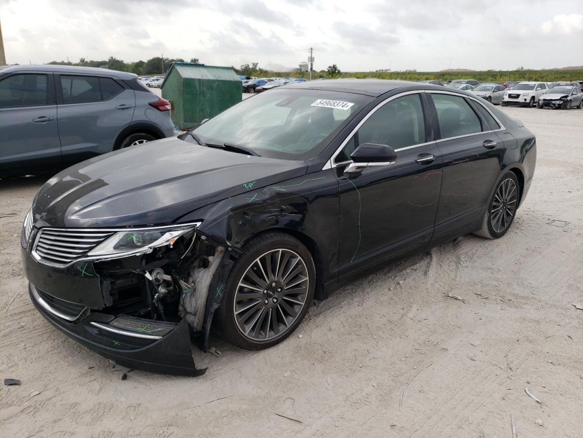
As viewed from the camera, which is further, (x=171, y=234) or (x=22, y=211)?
(x=22, y=211)

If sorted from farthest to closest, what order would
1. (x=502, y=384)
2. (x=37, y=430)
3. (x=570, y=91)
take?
1. (x=570, y=91)
2. (x=502, y=384)
3. (x=37, y=430)

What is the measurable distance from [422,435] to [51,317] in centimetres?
220

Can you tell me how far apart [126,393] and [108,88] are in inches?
212

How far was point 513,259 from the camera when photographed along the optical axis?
470cm

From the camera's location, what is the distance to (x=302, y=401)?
263 cm

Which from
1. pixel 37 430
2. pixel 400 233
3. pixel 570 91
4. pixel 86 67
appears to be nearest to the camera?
pixel 37 430

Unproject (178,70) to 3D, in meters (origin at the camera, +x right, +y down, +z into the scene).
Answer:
(-2.85, -3.74, 11.82)

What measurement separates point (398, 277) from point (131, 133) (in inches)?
186

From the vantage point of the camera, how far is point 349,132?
11.0 feet

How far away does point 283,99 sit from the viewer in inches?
158

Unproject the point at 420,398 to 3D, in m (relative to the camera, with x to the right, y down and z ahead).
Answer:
(0.73, 1.02, 2.67)

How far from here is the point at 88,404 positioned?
8.36 ft

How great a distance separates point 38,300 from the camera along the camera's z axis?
9.58ft

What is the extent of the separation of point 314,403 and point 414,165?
2017 millimetres

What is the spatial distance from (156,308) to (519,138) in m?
4.12

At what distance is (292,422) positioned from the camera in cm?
247

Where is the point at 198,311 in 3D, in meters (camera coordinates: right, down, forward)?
(-0.55, 0.54, 2.74)

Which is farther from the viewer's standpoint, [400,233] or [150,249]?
[400,233]

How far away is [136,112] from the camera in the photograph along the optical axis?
6938 mm

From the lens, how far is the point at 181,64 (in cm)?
1214

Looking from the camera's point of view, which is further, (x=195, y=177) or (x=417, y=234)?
(x=417, y=234)

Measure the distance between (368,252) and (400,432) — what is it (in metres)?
1.42
